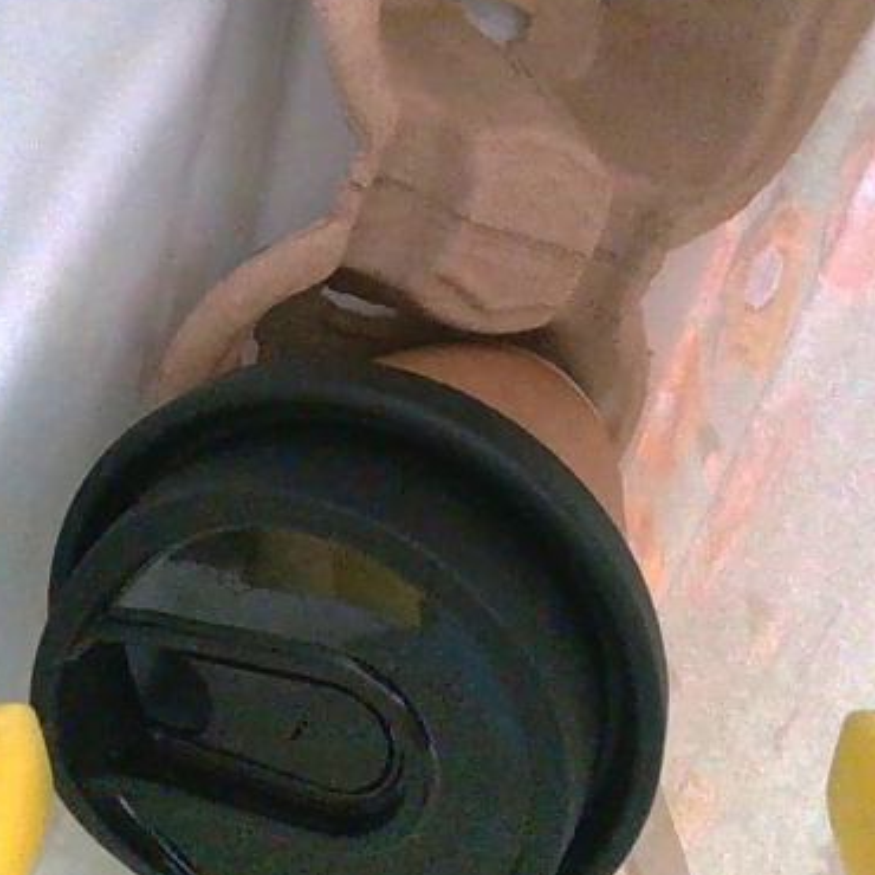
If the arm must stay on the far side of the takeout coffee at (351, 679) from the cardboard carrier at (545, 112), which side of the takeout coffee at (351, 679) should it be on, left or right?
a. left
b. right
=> a. left
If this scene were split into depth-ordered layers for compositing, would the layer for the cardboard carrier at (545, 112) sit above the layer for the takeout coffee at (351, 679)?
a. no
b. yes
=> a. no
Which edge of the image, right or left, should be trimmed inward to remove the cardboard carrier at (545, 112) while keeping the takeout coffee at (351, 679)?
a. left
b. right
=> b. right
